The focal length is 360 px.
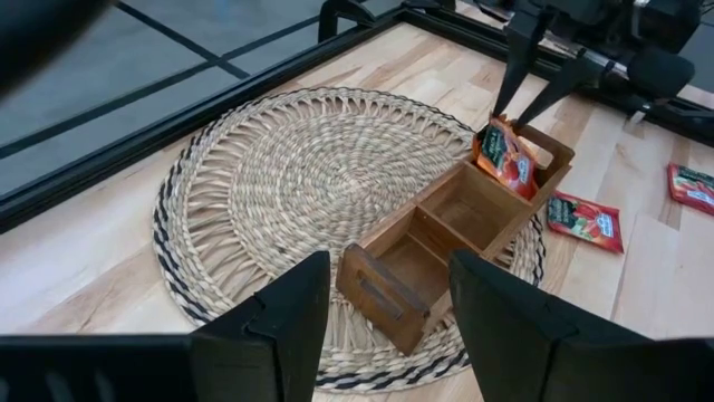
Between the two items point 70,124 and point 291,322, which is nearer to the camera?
point 291,322

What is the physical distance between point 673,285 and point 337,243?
31.9cm

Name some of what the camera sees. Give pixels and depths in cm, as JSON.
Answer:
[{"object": "orange-and-green tea sachet", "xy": [503, 162], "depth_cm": 33.7}]

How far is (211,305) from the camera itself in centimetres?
27.2

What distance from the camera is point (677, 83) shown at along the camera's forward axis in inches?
10.20

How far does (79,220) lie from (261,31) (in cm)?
240.0

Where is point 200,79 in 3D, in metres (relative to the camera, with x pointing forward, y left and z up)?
(1.938, 0.857, 0.671)

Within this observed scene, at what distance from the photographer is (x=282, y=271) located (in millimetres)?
300

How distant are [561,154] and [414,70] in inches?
10.99

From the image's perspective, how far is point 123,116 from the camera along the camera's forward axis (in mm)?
1680

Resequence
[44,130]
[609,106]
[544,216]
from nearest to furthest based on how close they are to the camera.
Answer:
[544,216] → [609,106] → [44,130]

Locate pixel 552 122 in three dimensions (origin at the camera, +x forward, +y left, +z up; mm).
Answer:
(498, -268, 114)

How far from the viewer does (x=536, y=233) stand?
0.356 metres

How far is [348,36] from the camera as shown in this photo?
22.38 inches

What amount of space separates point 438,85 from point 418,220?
303mm

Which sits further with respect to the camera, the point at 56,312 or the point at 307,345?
the point at 56,312

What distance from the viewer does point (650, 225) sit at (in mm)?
385

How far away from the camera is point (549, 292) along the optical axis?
319mm
